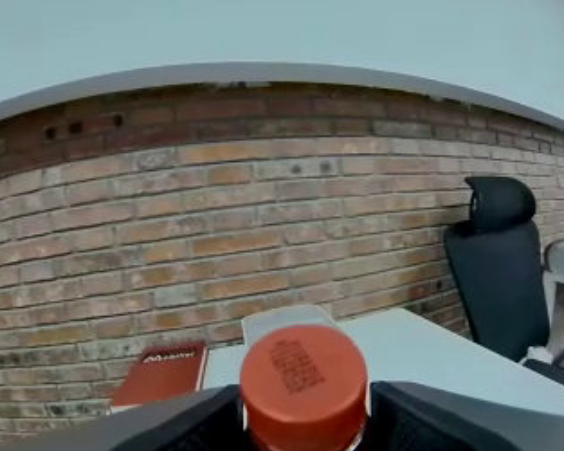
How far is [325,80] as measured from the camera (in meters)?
0.657

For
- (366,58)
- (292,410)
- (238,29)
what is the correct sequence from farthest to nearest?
(366,58), (238,29), (292,410)

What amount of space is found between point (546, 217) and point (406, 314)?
3.209ft

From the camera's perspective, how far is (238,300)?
2.209 feet

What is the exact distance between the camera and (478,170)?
844 mm

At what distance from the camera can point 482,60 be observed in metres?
0.679

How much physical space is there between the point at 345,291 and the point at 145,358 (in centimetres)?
54.5

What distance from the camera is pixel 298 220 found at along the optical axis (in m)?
0.708

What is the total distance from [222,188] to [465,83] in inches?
29.90

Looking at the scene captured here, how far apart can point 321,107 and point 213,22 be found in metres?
0.344

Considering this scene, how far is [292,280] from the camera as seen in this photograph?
0.704m

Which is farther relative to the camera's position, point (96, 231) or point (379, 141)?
point (379, 141)

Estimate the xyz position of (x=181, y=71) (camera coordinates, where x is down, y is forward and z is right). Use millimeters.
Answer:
(-332, 536, -217)

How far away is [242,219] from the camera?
26.63 inches

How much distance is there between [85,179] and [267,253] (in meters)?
0.490

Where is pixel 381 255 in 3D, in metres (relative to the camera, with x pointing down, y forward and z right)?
(0.085, 0.758, 0.290)

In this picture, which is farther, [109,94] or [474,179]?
[474,179]

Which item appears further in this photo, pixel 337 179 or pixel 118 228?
pixel 337 179

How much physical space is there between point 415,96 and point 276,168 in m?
0.522

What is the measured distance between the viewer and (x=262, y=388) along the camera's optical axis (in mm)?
67

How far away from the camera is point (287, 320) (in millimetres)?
594

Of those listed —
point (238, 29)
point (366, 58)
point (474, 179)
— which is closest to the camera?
point (238, 29)

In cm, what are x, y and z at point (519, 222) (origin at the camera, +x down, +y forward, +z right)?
(-2.7, 69.9, 76.6)
